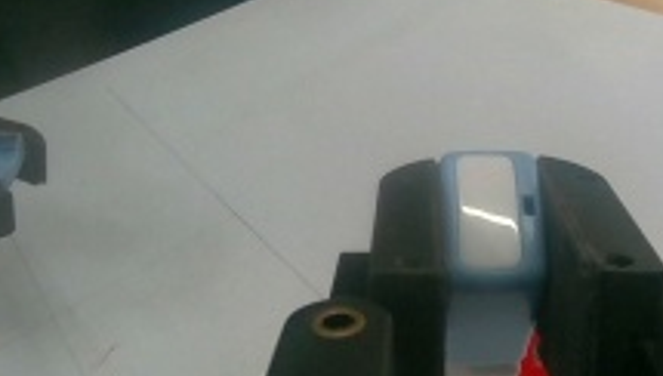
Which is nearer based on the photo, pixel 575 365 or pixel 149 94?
pixel 575 365

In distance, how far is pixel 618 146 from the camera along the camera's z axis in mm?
319

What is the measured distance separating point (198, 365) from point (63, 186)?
0.571 feet

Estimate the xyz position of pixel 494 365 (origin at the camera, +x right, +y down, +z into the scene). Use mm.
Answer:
(26, 28, 103)

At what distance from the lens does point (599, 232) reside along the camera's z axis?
7.7 centimetres

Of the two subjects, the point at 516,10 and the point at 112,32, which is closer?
the point at 516,10

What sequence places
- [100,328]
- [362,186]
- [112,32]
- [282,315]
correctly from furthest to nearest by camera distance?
1. [112,32]
2. [362,186]
3. [100,328]
4. [282,315]

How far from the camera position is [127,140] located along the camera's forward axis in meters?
0.424

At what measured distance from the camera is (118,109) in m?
0.459

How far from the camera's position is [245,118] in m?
0.417

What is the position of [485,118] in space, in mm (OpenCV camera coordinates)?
(86, -39, 363)

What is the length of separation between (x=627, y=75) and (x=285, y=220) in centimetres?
21.1

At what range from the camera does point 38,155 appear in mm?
278

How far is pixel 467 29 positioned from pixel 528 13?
1.77 inches

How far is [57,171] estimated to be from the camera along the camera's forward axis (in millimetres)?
413

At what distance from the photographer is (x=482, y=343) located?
0.316ft

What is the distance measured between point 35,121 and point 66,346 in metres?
0.216

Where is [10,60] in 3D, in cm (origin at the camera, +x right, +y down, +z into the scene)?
(-50.4, -20.5, 114.6)

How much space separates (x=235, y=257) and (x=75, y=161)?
0.151 metres

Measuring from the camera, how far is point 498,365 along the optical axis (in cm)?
10.3

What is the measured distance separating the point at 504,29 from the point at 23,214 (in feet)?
1.017

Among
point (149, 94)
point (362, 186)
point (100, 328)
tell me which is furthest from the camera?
point (149, 94)
